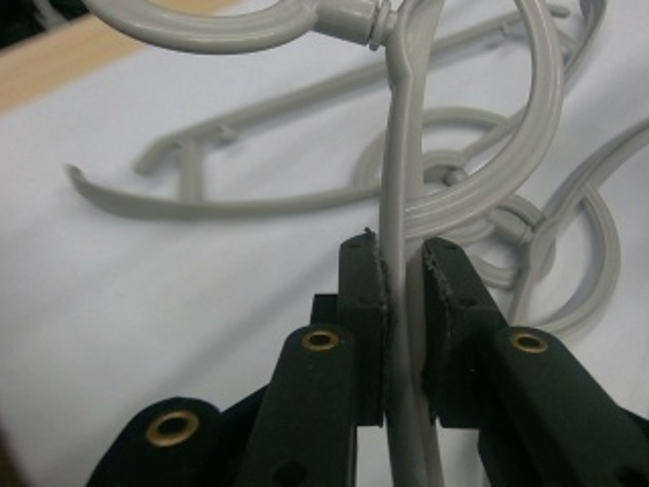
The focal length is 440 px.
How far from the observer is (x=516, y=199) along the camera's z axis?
273mm

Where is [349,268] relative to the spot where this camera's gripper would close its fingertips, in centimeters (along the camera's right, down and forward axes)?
(-1.3, -0.2, -2.1)

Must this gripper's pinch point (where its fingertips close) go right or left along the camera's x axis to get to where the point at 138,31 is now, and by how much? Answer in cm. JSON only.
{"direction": "left", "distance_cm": 6.5}

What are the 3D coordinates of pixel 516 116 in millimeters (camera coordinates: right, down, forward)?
(138, -91, 306)

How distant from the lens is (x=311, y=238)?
0.876ft

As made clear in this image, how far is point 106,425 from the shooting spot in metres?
0.221

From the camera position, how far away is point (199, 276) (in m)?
0.258

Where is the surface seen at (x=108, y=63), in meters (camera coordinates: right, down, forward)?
(-0.165, -0.138, 0.351)

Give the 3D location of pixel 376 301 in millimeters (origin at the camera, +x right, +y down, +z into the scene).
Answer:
(10, 11, 80)

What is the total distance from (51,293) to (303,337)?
0.779 feet

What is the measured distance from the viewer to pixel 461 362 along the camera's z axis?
0.253 ft

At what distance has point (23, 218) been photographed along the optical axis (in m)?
0.284

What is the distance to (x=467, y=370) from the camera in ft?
0.253

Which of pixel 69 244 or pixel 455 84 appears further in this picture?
pixel 455 84

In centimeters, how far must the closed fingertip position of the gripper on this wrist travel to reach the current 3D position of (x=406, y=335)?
2.5

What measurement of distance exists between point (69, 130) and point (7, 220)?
0.075 m

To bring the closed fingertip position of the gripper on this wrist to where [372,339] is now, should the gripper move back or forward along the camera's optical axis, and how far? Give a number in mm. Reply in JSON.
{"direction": "back", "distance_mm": 33}

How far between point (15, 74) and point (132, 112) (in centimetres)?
13.9

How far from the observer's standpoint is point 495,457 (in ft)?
0.216

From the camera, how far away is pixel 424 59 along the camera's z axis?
12.9cm

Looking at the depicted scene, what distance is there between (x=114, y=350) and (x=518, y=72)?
0.337 meters

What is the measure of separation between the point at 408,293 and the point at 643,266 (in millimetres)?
233

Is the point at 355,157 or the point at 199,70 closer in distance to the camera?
the point at 355,157

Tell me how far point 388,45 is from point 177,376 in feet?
0.614

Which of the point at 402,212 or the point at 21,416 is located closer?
the point at 402,212

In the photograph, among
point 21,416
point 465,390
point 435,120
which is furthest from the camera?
point 435,120

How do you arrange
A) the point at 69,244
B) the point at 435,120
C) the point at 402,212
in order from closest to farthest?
the point at 402,212 → the point at 69,244 → the point at 435,120
